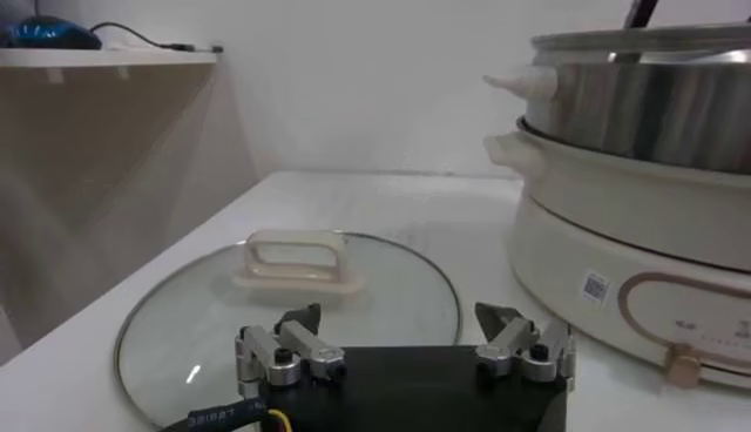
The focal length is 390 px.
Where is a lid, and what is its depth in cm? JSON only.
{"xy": [384, 295], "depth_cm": 36.0}
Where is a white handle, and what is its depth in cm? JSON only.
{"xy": [514, 153], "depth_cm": 32.2}
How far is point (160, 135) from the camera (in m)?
0.753
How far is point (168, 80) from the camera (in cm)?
70.9
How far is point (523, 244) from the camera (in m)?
0.357
